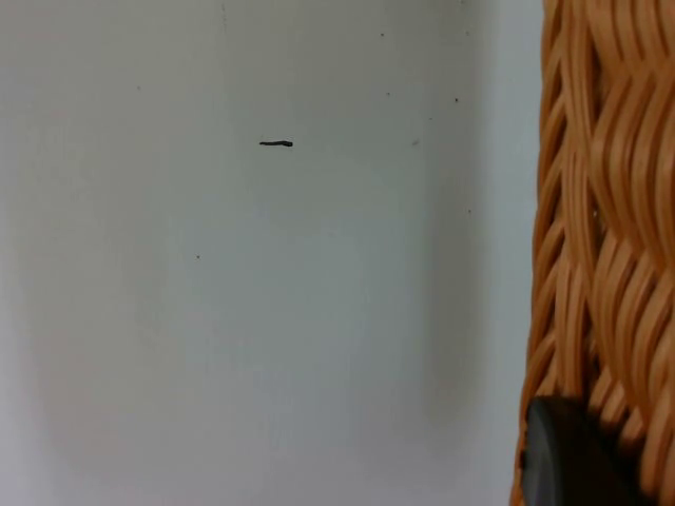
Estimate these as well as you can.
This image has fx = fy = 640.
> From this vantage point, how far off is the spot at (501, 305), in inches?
13.6 inches
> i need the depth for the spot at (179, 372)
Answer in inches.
10.7 inches
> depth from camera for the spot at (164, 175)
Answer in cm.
25.2 centimeters
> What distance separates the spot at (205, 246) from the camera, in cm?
26.5 centimeters
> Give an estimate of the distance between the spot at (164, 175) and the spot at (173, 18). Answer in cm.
5.8 centimeters
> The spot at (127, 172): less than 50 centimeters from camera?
yes
